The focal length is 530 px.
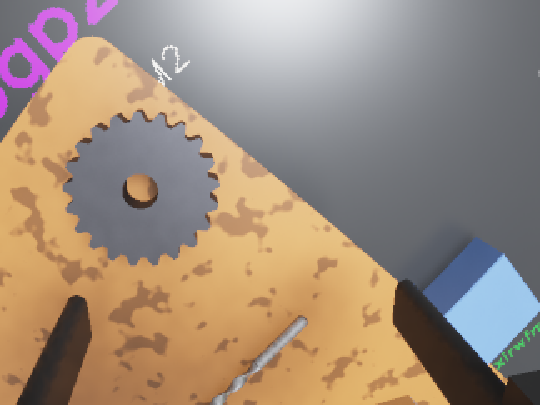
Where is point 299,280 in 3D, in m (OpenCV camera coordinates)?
(0.012, 0.031, 0.210)

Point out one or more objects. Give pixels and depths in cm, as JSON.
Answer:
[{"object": "gear", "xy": [134, 215], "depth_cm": 18.1}, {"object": "block", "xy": [484, 299], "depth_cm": 19.9}]

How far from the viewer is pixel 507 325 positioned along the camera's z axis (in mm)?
204

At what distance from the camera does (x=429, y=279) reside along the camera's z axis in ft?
0.726

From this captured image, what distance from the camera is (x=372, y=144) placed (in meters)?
0.203

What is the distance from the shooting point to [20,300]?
0.195 meters

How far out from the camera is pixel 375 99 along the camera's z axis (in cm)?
19.9

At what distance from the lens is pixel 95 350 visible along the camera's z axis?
0.205 meters

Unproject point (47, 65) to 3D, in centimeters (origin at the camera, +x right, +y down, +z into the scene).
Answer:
(-8.1, -5.1, 17.7)

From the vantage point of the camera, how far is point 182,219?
18.4 cm

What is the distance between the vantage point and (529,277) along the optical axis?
9.06 inches
